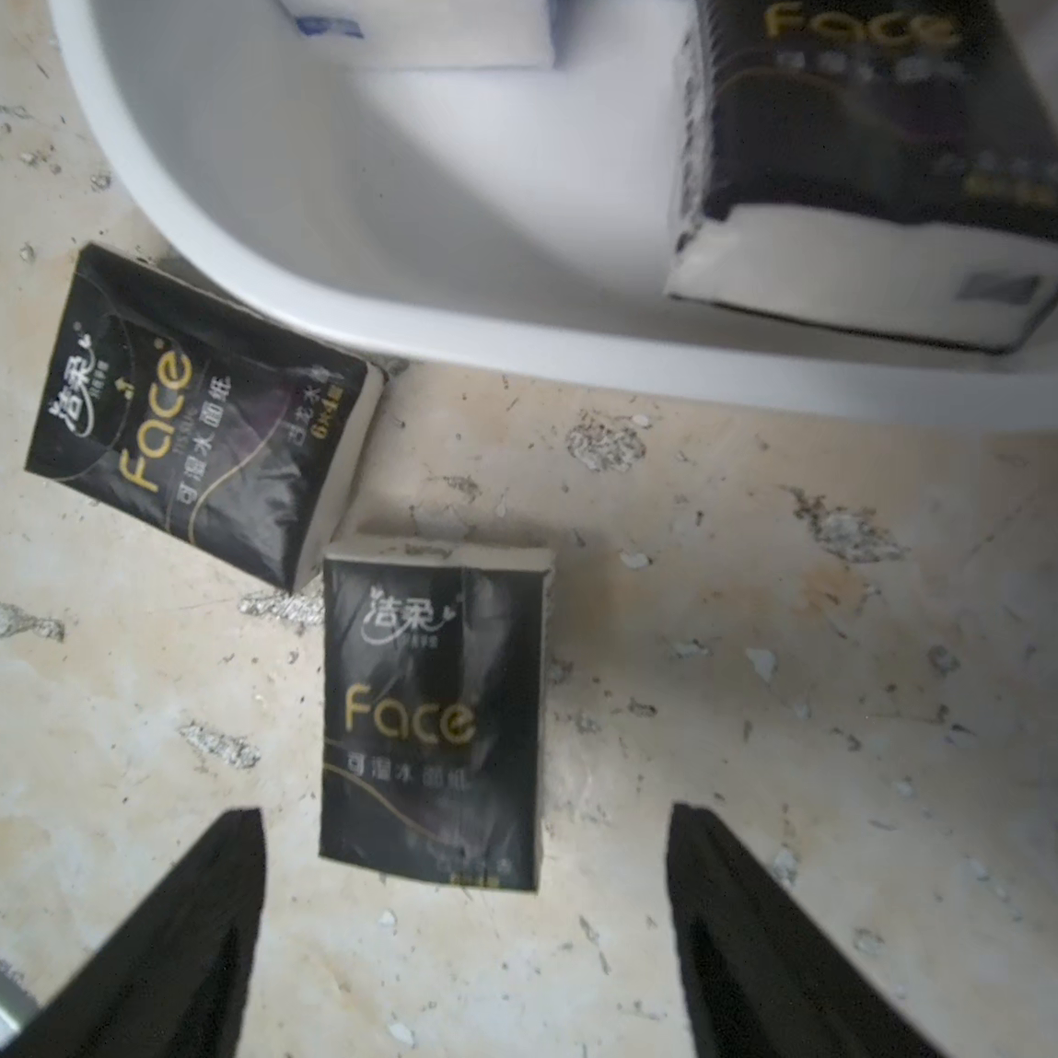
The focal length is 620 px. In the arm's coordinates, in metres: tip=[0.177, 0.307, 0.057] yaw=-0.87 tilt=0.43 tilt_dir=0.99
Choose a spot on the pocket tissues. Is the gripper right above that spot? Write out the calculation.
Pocket tissues: at (434, 718)
Where the gripper would land: (457, 772)
Gap right in the picture ≈ -0.004 m
Gap up in the picture ≈ 0.010 m
Picture right, in the arm's axes = (cos(yaw), sin(yaw)) = (cos(-0.87), sin(-0.87)) = (0.645, -0.764)
Picture up, in the arm's axes = (-sin(yaw), cos(yaw)) = (0.764, 0.645)
Move = gap right × picture right + gap up × picture up = -0.004 × (0.645, -0.764) + 0.010 × (0.764, 0.645) = (0.005, 0.010) m
New position = tip + move = (0.177, 0.307) + (0.005, 0.010) = (0.182, 0.317) m
Length of the move = √(0.005² + 0.010²) = 0.011 m
Lined up (within 0.02 m)? 0.011 < 0.02, so yes
